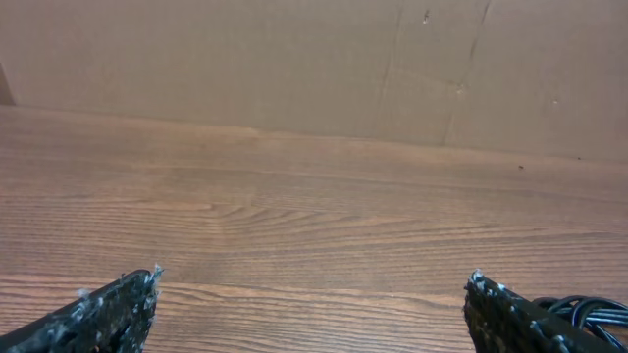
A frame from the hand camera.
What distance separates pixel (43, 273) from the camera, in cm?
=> 28.3 cm
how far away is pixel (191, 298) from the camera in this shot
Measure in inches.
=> 10.9 in
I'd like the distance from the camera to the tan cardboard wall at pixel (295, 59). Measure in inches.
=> 22.0 in
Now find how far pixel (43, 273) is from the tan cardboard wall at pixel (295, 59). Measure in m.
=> 0.453 m
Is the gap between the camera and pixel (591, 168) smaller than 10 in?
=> no
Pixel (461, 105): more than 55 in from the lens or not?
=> no
